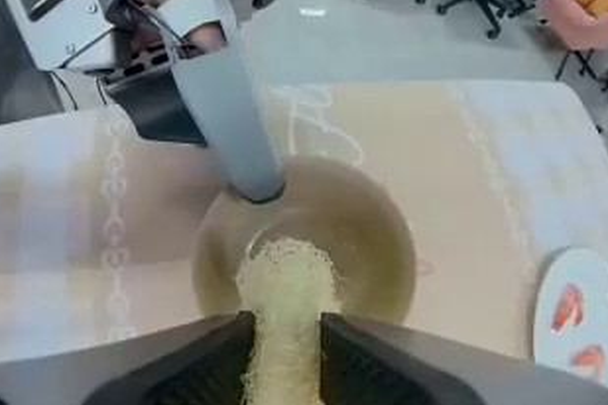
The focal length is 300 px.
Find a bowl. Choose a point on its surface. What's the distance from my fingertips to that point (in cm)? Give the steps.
Where the fingertips would meet: at (271, 310), depth ≈ 10.7 cm
Bowl: at (349, 236), depth ≈ 18.4 cm
Ahead = object depth - fingertip depth = 18.4 - 10.7 = 7.7 cm
Right of the fingertips ≈ 4.4 cm
Down from the fingertips ≈ -1.1 cm
Straight-line distance = √(ahead² + right² + down²) = √(7.7² + 4.4² + (-1.1)²) = 8.9 cm
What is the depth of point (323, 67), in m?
1.390
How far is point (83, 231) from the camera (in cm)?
18.4
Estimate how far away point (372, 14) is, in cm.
161.2
